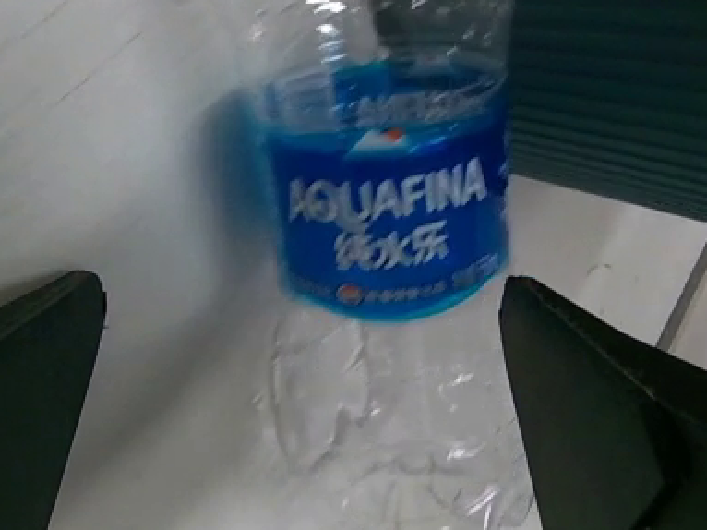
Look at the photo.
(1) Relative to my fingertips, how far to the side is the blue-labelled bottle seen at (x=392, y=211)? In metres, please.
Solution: Right by 0.019 metres.
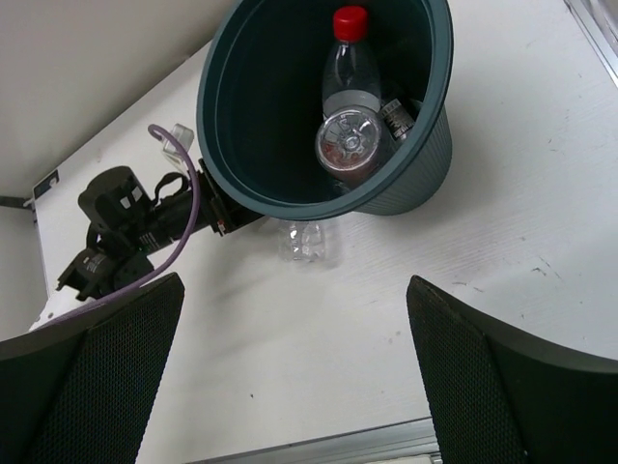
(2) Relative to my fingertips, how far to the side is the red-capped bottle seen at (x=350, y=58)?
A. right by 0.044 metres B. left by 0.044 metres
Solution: A
